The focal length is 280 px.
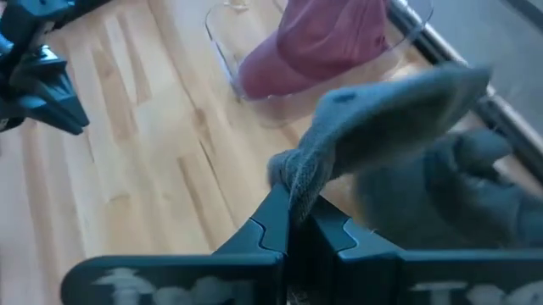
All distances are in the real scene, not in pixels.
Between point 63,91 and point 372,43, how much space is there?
14.21 inches

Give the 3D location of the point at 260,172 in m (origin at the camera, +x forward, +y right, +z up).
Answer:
(0.396, -0.012, -0.030)

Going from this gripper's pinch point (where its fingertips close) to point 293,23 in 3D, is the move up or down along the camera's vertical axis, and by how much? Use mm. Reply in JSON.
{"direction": "up", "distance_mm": 187}

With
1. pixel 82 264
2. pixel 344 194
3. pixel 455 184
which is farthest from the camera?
pixel 344 194

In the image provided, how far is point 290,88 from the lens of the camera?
0.38m

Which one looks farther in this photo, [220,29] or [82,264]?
[220,29]

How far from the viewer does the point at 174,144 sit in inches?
17.21

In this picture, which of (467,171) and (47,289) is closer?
(467,171)

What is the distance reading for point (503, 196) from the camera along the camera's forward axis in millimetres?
271

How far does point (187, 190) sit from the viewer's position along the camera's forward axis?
0.41 m

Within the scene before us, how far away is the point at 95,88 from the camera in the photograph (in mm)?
508

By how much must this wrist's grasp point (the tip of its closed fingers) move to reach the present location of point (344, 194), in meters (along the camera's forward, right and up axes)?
(0.256, 0.088, -0.038)

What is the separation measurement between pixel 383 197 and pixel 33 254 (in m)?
0.51

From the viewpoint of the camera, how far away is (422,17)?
420 millimetres

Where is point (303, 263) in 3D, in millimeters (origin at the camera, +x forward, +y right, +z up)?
(87, 11, -35)

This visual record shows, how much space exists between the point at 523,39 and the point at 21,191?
80.8 cm

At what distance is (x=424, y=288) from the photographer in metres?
0.04

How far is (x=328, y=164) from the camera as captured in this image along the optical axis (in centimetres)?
8.9

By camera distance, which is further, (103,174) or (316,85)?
(103,174)

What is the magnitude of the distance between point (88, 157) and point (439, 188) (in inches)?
20.20

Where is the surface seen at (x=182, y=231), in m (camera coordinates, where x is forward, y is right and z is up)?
(0.388, -0.122, -0.113)

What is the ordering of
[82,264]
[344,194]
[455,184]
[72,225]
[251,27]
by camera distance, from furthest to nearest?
[251,27], [72,225], [344,194], [455,184], [82,264]

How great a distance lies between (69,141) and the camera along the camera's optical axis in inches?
18.81

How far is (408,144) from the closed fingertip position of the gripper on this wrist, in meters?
0.05

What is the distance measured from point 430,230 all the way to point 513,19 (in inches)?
13.57

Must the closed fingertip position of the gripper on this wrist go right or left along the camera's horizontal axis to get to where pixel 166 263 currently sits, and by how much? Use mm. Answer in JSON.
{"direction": "left", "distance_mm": 24}

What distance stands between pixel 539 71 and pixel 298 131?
1.082ft
